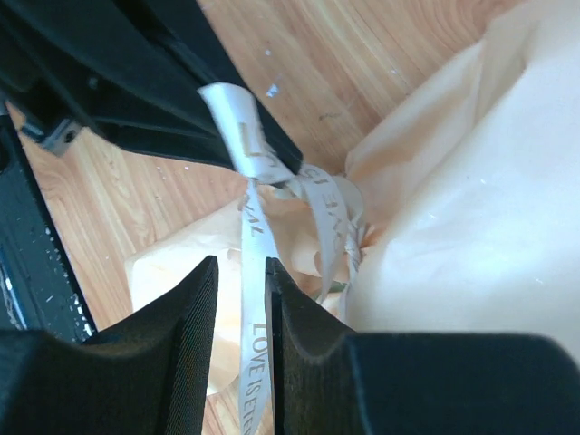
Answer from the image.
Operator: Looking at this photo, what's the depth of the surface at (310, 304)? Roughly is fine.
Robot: 0.10 meters
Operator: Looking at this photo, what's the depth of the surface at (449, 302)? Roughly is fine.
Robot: 0.13 meters
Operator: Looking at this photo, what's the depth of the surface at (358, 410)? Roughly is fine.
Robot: 0.03 meters
